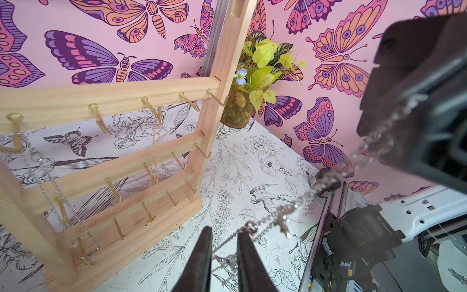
Operator: Relative to the wooden stand at (57, 105), is steering to the left a move away from or toward it?
Robot: toward
Operator: Does the gold hook at (93, 106) come before or after the image centre in a left-to-right scan?
Robot: before
